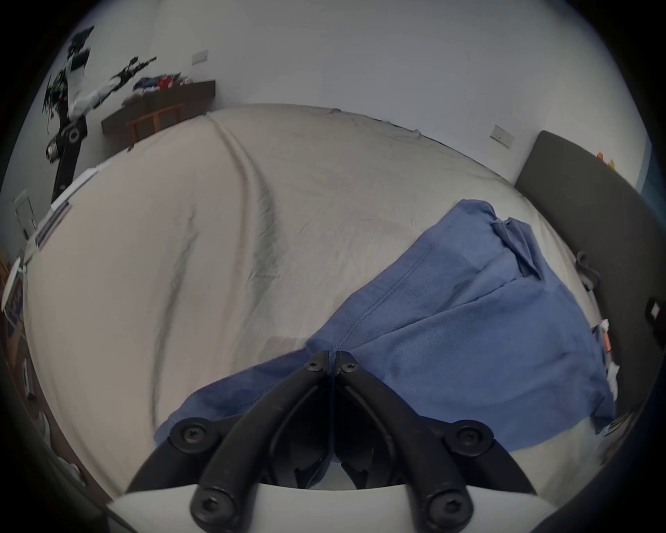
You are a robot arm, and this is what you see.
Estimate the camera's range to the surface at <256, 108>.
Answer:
785 mm
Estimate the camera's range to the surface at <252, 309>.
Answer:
130 mm
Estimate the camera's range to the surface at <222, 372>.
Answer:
98 mm
